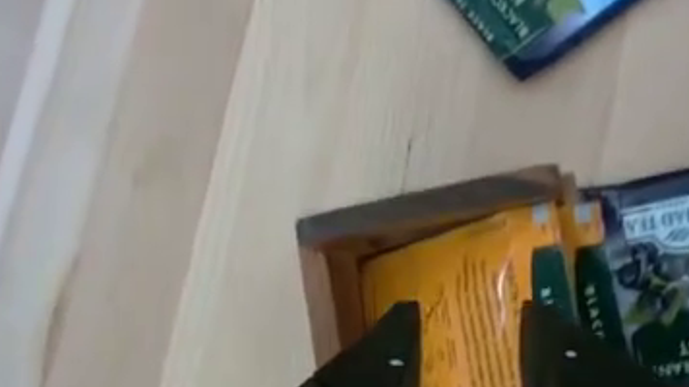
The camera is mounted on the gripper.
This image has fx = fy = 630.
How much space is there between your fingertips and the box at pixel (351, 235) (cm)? 6.2 cm
